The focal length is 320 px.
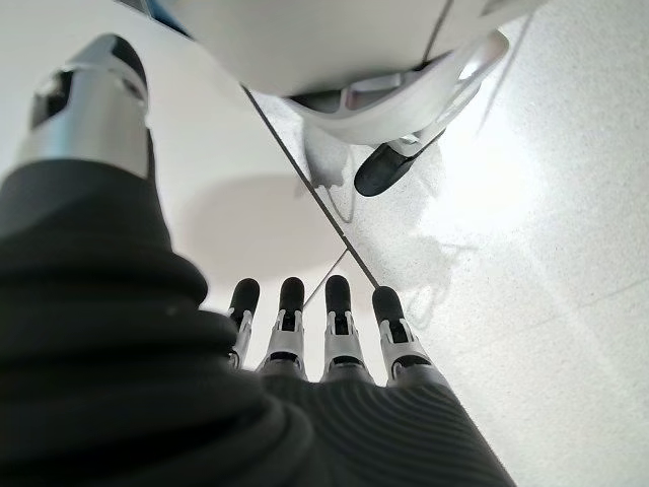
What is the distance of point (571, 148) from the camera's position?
1.584 feet

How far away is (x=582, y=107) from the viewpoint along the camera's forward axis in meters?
0.47

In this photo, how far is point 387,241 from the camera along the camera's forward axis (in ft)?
1.91

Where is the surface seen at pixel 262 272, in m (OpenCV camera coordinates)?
(-0.039, 0.045, 0.297)

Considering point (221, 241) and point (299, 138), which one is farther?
point (299, 138)

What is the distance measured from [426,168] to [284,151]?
24.3 centimetres

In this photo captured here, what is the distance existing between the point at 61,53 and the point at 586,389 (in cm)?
80.9

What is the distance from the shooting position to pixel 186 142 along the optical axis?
1.020 feet

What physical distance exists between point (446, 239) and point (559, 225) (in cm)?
15.7

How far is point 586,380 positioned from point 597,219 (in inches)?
10.53

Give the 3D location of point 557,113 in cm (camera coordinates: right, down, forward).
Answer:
(37.1, -16.3, 48.0)

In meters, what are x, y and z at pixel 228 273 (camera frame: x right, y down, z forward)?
(-0.061, 0.040, 0.260)

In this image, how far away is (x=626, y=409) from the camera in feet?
1.73

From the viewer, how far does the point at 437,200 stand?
0.55 metres

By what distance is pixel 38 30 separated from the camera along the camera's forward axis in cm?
22.9

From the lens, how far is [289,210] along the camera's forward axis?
0.41 metres

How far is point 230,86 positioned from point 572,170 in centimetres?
52.7

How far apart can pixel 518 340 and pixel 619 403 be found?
17.6cm

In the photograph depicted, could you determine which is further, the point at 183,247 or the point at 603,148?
the point at 603,148

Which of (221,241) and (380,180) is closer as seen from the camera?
(221,241)

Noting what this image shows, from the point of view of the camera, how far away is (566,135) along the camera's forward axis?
0.48 meters
